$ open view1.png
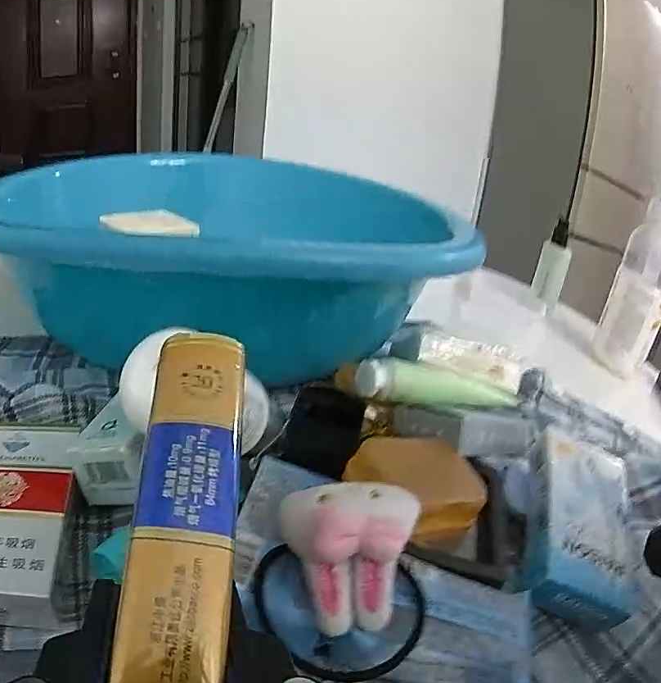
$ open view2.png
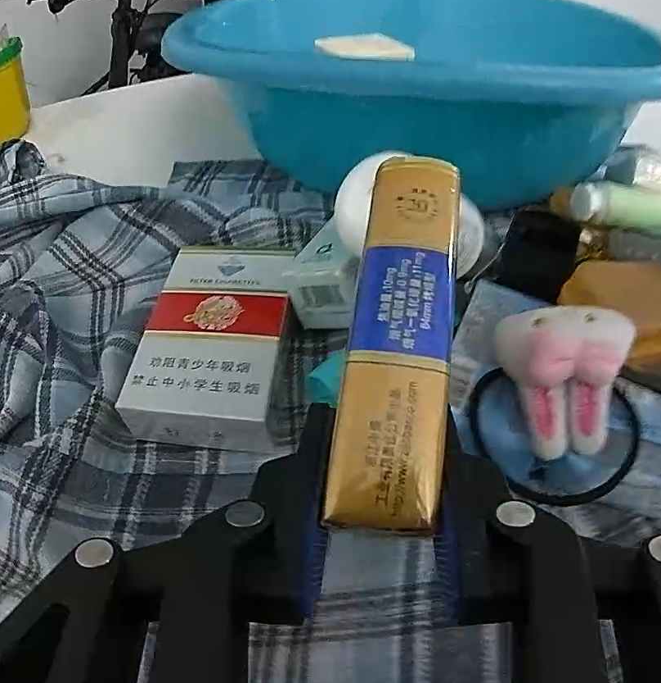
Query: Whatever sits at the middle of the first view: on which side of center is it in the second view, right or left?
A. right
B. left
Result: A
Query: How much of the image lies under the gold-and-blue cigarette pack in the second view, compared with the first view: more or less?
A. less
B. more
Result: B
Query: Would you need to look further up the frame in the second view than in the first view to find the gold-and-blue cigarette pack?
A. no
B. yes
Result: B
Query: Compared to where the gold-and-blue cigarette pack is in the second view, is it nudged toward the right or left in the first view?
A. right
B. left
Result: B
